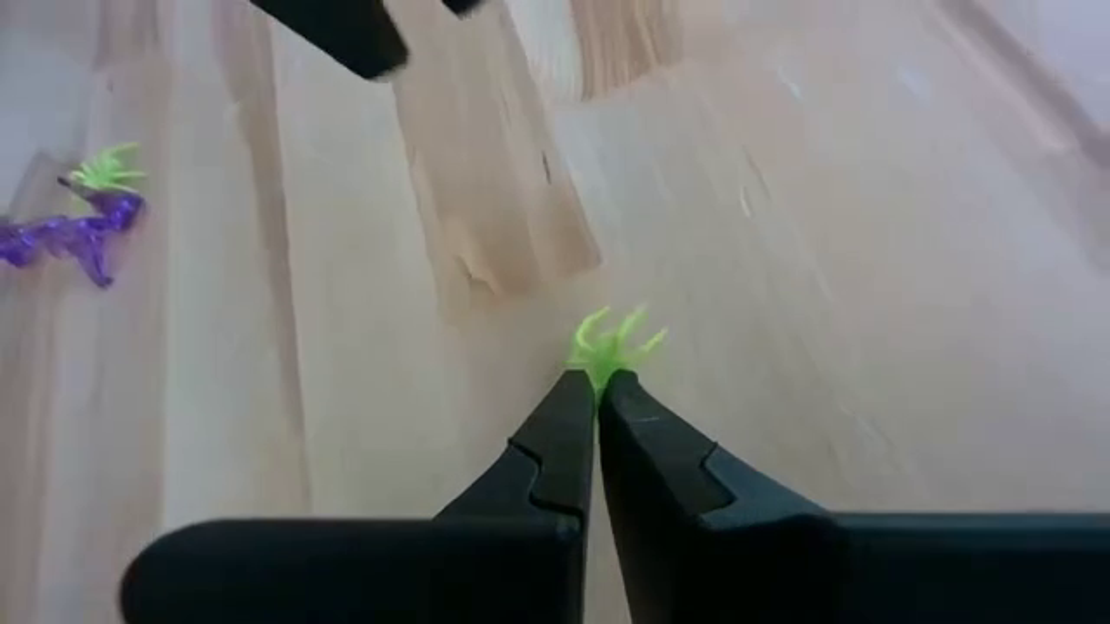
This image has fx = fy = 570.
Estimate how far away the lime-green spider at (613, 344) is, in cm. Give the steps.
Actual span ≈ 1.6 cm
Opposite edges: (587, 317), (634, 366)
Span in the image = √((634 - 587)² + (366 - 317)²) = 68 px
Distance = focal length · actual span / span in the image = 570 · 1.6 / 68 = 13.4 cm
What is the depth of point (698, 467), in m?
0.069
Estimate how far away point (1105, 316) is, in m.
0.102
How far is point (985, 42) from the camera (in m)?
0.127
